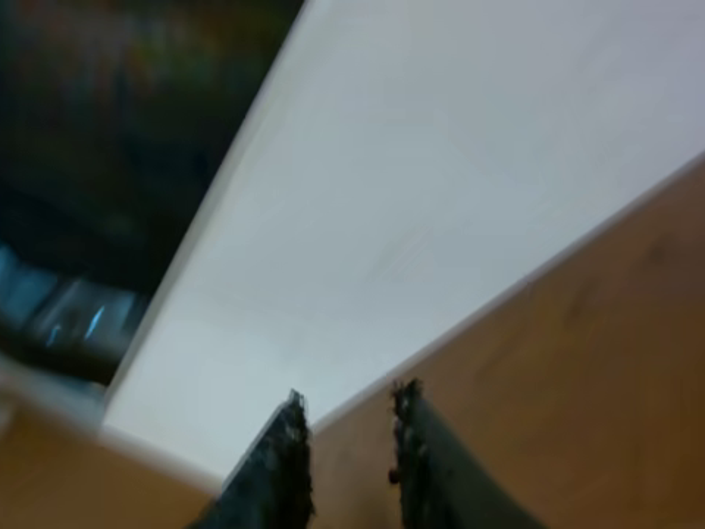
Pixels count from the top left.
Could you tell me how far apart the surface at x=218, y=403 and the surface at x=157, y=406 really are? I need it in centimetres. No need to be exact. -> about 16 centimetres
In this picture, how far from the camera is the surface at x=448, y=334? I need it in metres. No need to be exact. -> about 0.66 metres
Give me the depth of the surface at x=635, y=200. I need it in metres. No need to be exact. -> about 0.49 metres
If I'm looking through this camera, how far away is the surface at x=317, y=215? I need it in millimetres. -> about 581 millimetres
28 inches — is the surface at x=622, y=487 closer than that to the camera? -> yep
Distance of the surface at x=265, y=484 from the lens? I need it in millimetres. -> about 65 millimetres
